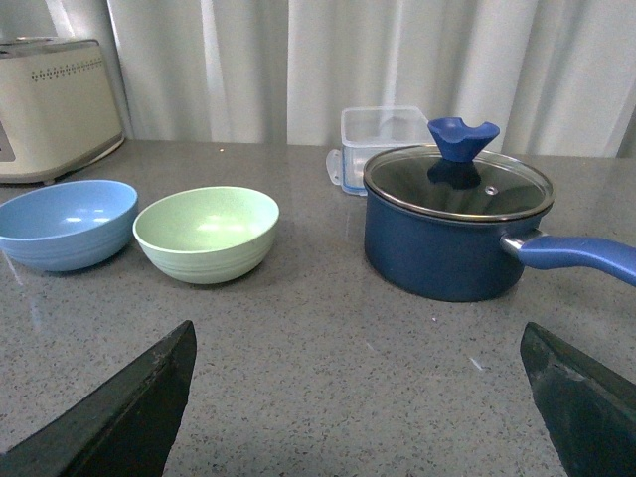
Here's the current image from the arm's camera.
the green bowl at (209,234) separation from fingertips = 34.1cm
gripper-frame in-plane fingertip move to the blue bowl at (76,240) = left 21.6cm and down 9.6cm
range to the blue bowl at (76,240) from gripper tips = 32.0cm
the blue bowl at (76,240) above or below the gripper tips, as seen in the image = above
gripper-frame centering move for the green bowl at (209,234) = left 12.4cm and down 13.0cm
